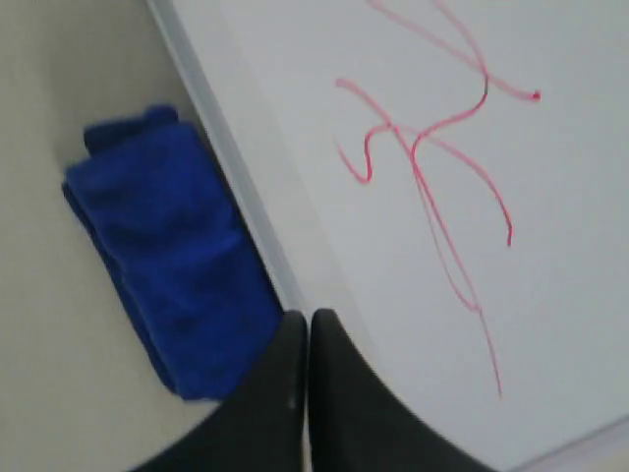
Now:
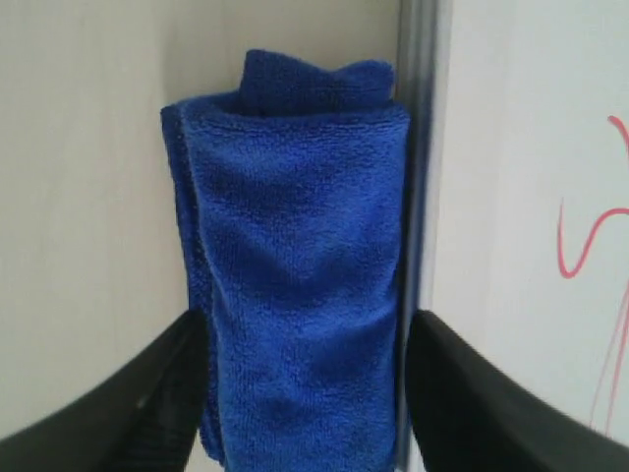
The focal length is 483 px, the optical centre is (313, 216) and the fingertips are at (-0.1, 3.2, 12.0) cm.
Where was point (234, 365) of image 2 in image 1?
[146, 305]
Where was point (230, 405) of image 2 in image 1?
[154, 330]
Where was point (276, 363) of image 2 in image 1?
[170, 291]
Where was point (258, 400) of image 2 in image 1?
[170, 320]
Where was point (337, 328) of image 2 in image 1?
[202, 256]
